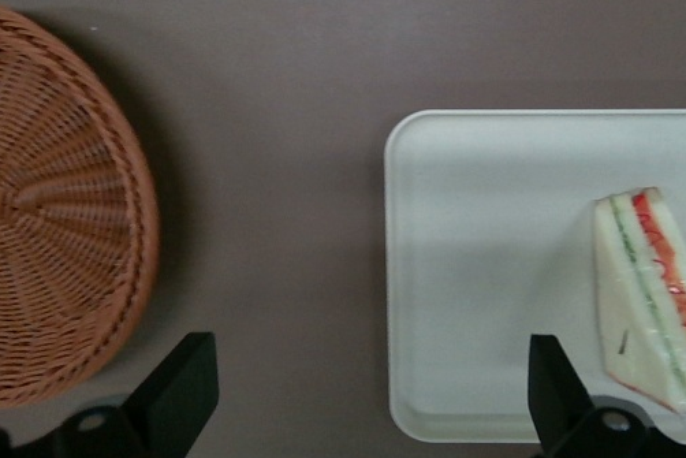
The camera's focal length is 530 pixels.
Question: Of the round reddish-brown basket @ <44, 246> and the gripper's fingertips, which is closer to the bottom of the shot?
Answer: The gripper's fingertips.

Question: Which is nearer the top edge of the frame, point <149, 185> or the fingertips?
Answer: Point <149, 185>.

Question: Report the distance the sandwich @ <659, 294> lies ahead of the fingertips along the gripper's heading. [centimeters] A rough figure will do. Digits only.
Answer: 17

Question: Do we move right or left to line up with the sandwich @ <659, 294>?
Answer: right

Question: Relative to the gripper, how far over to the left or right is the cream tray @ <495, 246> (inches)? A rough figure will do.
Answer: 3 to the right

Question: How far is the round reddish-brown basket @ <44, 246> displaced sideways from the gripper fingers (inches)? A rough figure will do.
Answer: 11 to the left

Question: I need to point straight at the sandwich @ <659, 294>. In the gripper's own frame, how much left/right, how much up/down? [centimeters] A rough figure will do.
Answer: 17 to the right, 6 down

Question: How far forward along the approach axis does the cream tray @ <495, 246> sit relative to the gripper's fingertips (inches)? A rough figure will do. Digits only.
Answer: 9

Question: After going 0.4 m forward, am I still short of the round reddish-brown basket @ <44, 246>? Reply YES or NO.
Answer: NO.

